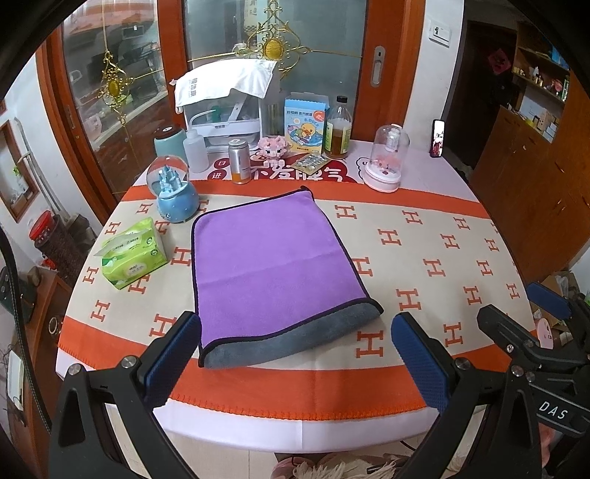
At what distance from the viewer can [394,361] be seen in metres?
0.30

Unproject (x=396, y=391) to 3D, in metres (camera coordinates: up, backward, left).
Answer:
(-0.232, -0.267, -0.158)

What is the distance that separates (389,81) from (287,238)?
67.9 centimetres

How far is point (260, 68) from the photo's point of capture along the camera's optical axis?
1.647 ft

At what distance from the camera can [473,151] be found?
6.934ft

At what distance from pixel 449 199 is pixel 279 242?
542 millimetres

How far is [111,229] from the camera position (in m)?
0.47

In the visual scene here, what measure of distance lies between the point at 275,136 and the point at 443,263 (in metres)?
0.64

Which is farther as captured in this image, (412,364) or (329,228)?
(329,228)

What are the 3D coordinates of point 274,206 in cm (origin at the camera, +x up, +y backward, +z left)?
(7.3, -50.8, 4.5)

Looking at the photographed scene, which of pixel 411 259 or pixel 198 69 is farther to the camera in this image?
pixel 198 69

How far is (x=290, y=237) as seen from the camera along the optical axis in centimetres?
45.4

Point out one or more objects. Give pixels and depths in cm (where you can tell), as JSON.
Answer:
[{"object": "green tissue pack", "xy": [134, 253], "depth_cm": 34.9}, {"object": "glass-domed pink ornament", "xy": [386, 161]}, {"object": "blue snow globe", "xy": [173, 195], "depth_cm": 43.3}, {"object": "table", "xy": [258, 427], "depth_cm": 23.5}, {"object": "orange-banded can", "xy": [239, 161], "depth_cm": 53.0}]

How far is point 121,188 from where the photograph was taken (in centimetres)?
107.8

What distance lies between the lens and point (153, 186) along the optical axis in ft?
1.33

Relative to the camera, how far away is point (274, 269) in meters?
0.41

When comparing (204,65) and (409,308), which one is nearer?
(409,308)

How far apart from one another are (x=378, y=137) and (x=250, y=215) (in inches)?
14.39
